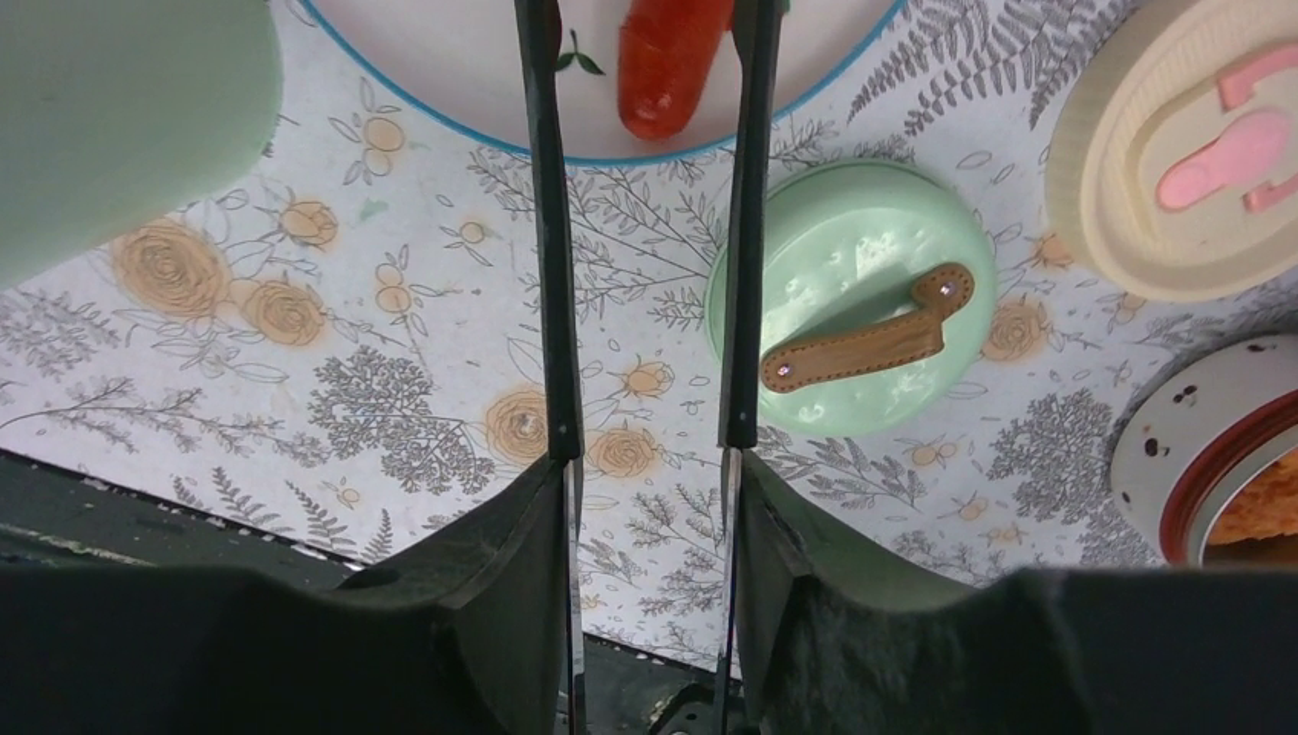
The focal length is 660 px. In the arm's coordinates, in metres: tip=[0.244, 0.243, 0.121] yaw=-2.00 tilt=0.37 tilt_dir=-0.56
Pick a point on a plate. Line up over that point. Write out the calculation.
Plate: at (459, 46)
Spot straight below the gripper: (638, 272)
Gap right in the picture ≈ -0.054 m
Gap up in the picture ≈ 0.080 m
Picture right, in the arm's axes = (cos(yaw), sin(yaw)) = (cos(-2.00), sin(-2.00)) = (-0.416, -0.909)
Picture up, in the arm's axes = (-sin(yaw), cos(yaw)) = (0.909, -0.416)
Move = gap right × picture right + gap up × picture up = -0.054 × (-0.416, -0.909) + 0.080 × (0.909, -0.416) = (0.095, 0.016) m
Goal = tip + move = (0.244, 0.243) + (0.095, 0.016) = (0.339, 0.259) m
Length of the move = √(0.095² + 0.016²) = 0.096 m
Lined up already (within 0.02 m)? 0.096 ≥ 0.02, so no
